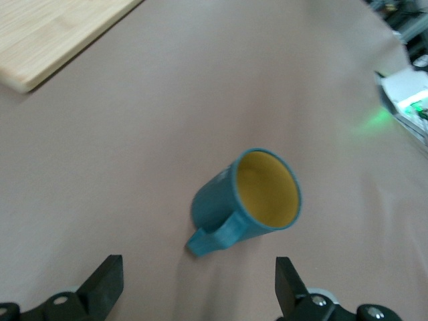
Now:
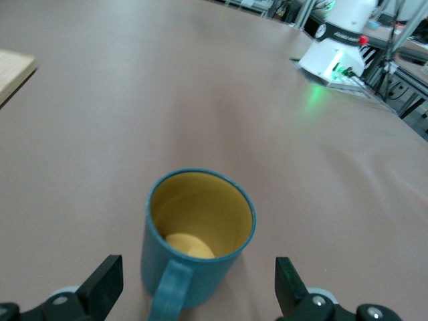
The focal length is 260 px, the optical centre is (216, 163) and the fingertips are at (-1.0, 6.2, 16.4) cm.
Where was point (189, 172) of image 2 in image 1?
[267, 153]
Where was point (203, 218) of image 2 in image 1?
[253, 189]
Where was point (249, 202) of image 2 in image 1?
[298, 198]
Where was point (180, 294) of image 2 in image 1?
[234, 239]
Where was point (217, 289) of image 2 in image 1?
[237, 244]
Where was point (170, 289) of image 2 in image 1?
[229, 232]
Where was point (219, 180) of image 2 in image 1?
[284, 169]
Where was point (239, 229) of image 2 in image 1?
[278, 213]
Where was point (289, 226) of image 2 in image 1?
[305, 224]
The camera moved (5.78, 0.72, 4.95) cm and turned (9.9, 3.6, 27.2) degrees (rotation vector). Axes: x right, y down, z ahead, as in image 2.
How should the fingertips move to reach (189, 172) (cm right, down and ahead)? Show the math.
Same point in image 1: (267, 153)
Lens distortion: small
With the camera's turn undone = (267, 153) rotated by (-9.9, -3.6, -27.2) degrees = (251, 178)
Disparity in x = 251 − 189 = 62 px
Pixels from centre = 251 − 216 = 35 px
Depth = (focal length × move right − pixels from centre × move ahead) / disparity = (260 × 5.78 − 35 × 4.95) / 62 = (1502.8 − 173.25) / 62 = 1329.55 / 62 = 21.4 cm
Right of the camera = (x − centre x) × depth / focal length = (189 − 216) × 21.4 / 260 = -2.2 cm
Down from the camera = (y − centre y) × depth / focal length = (172 − 163) × 21.4 / 260 = 0.7 cm
From the fingertips = (right, down, depth) − fingertips = (-2.2, 0.7, 21.4) − (-1.0, 6.2, 16.4) = (-1.2, -5.5, 5.0) cm
Would the fingertips close on that exact spot? no
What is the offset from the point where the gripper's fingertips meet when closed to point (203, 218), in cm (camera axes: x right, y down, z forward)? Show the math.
Same point in image 1: (253, 189)
Lens distortion: small
With the camera's turn undone = (253, 189) rotated by (-9.9, -3.6, -27.2) degrees = (256, 217)
Disparity in x = 256 − 203 = 53 px
Pixels from centre = 256 − 216 = 40 px
Depth = (focal length × move right − pixels from centre × move ahead) / disparity = (260 × 5.78 − 40 × 4.95) / 53 = (1502.8 − 198) / 53 = 1304.8 / 53 = 24.6 cm
Right of the camera = (x − centre x) × depth / focal length = (203 − 216) × 24.6 / 260 = -1.2 cm
Down from the camera = (y − centre y) × depth / focal length = (218 − 163) × 24.6 / 260 = 5.2 cm
From the fingertips = (right, down, depth) − fingertips = (-1.2, 5.2, 24.6) − (-1.0, 6.2, 16.4) = (-0.2, -1.0, 8.2) cm
Would the fingertips close on that exact spot? no
